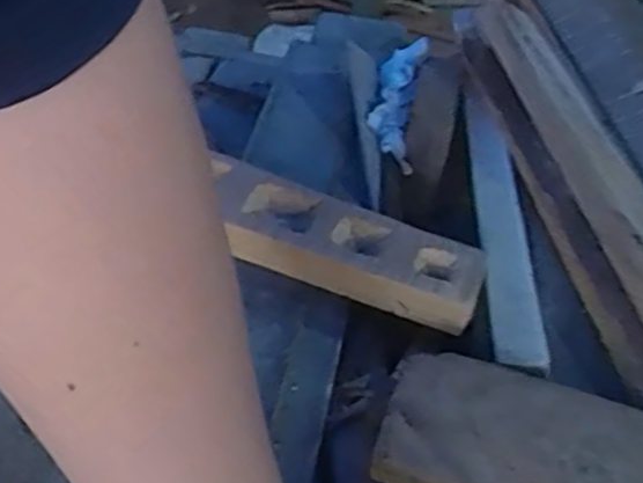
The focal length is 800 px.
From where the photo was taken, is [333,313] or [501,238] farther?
[501,238]

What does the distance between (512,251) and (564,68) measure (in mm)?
211

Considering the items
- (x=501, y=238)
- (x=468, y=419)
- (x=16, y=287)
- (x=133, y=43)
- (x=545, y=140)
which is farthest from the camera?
(x=545, y=140)

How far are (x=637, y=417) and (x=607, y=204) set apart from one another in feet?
0.532

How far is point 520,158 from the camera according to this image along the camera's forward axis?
57.6 cm

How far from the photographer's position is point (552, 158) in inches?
22.36

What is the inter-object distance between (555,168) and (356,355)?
0.669 ft

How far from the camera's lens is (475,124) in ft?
2.032

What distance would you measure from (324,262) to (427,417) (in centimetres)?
11.3

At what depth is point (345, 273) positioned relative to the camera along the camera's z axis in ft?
1.524

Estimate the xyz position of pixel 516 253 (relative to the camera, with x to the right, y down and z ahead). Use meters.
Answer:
(0.122, 0.007, 0.509)

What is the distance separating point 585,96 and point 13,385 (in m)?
0.536

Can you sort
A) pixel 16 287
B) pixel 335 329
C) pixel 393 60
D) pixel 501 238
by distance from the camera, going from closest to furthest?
pixel 16 287
pixel 335 329
pixel 501 238
pixel 393 60

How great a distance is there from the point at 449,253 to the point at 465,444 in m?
0.129

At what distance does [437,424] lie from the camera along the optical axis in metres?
0.394

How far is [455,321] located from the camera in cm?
45.1

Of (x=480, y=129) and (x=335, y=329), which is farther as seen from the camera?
(x=480, y=129)

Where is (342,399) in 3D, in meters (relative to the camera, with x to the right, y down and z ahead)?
(0.012, 0.087, 0.442)

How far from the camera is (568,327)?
1.590ft

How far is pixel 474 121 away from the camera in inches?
24.55

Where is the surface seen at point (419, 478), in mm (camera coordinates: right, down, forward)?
(46, 111, 378)

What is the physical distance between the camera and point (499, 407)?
402 millimetres
